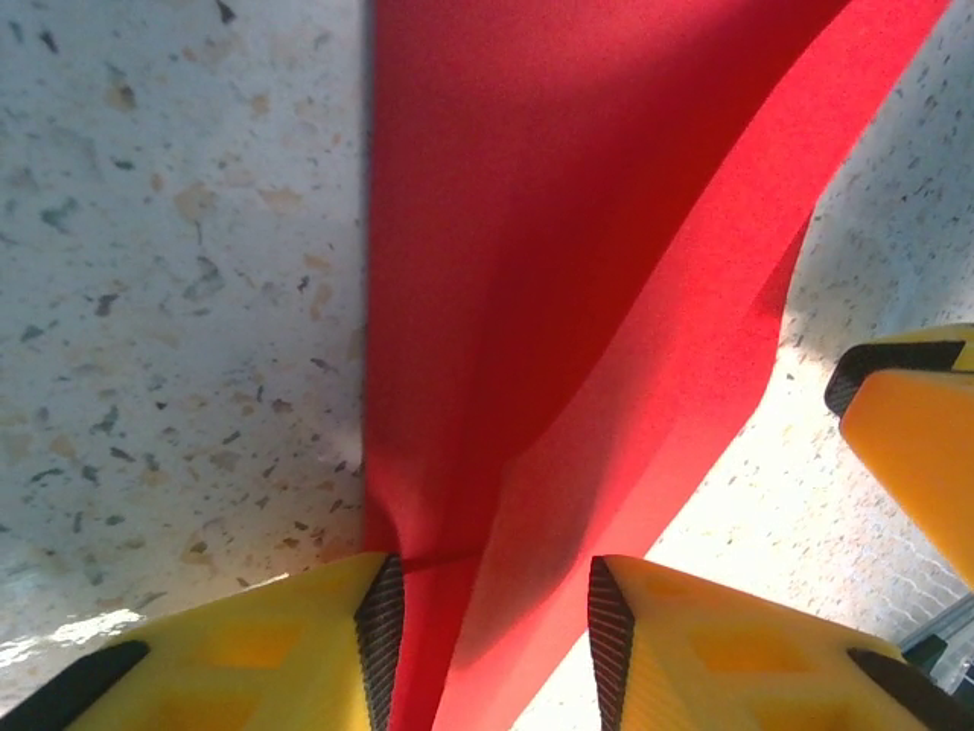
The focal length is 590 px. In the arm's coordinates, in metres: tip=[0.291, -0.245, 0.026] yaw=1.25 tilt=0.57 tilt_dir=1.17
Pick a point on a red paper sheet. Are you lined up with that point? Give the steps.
Red paper sheet: pixel (600, 174)
Where the gripper would land: (457, 534)
Error right in the image ≈ 0.025 m
Error up in the image ≈ 0.058 m
Image right, in the arm's axes = (cos(yaw), sin(yaw)) = (cos(1.25), sin(1.25)) = (0.315, 0.949)
Image up, in the arm's axes = (-sin(yaw), cos(yaw)) = (-0.949, 0.315)
Move = error right × image right + error up × image up = 0.025 × (0.315, 0.949) + 0.058 × (-0.949, 0.315) = (-0.047, 0.042) m
Target = tip + move = (0.291, -0.245) + (-0.047, 0.042) = (0.244, -0.203) m
Distance to move = √((-0.047)² + 0.042²) = 0.063 m
Lined up (within 0.02 m)? 0.063 ≥ 0.02, so no
